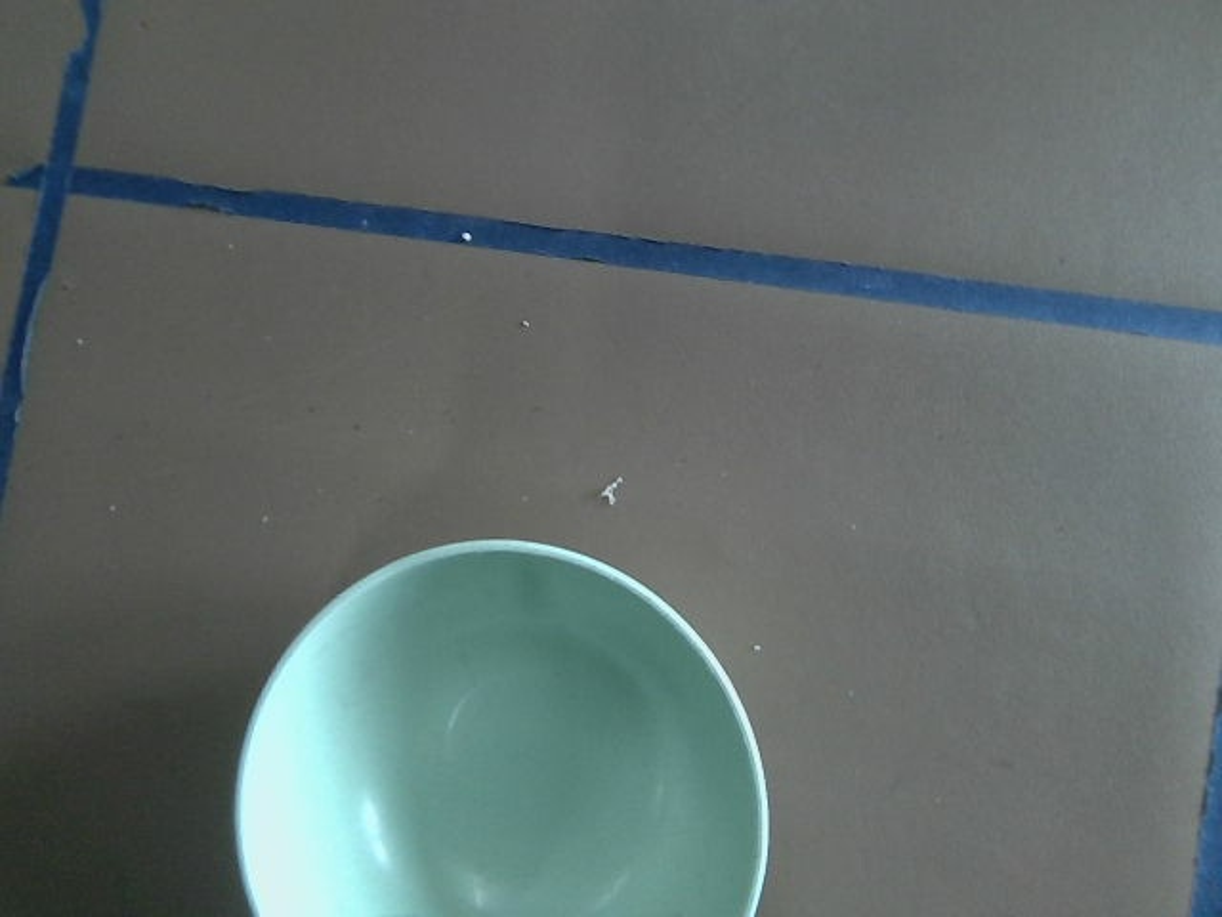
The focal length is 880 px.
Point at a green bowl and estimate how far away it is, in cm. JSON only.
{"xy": [499, 730], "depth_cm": 26.9}
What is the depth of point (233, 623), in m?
0.287
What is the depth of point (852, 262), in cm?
27.3
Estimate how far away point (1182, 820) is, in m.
0.256
